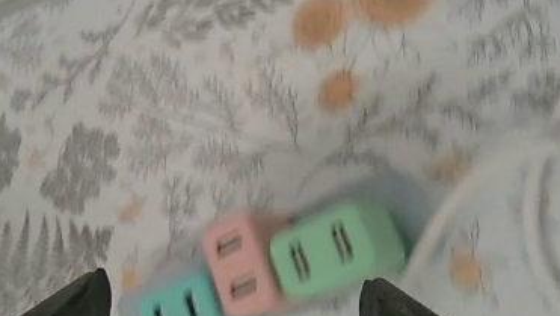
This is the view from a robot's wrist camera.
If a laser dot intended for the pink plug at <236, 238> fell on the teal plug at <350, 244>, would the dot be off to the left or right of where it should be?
right
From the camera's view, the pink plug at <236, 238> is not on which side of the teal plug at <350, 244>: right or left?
right
